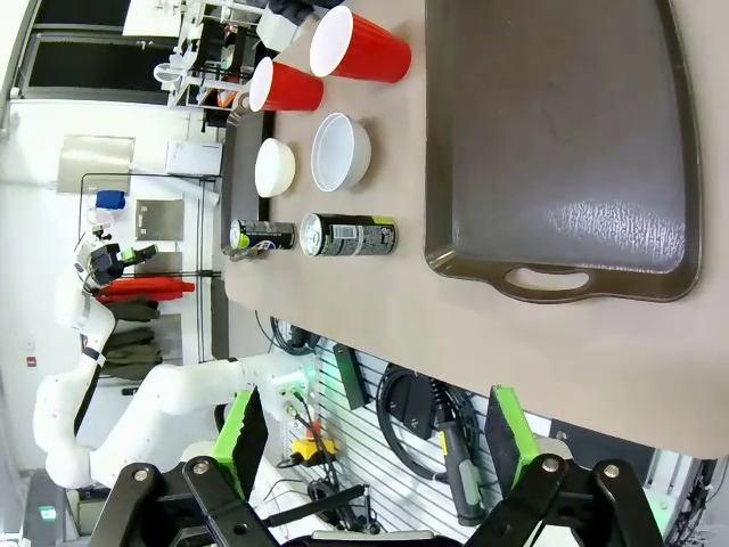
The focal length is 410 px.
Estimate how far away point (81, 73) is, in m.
3.16
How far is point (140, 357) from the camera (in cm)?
382.8
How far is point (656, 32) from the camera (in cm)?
24.0
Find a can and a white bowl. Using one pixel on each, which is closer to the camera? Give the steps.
Can: pixel (327, 234), depth ≈ 46.3 cm
White bowl: pixel (353, 156), depth ≈ 52.3 cm
Depths: 46.3 < 52.3
Closer: can
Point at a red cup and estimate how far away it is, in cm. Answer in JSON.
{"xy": [350, 48], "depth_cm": 42.5}
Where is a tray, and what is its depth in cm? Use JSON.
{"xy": [563, 141], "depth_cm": 33.2}
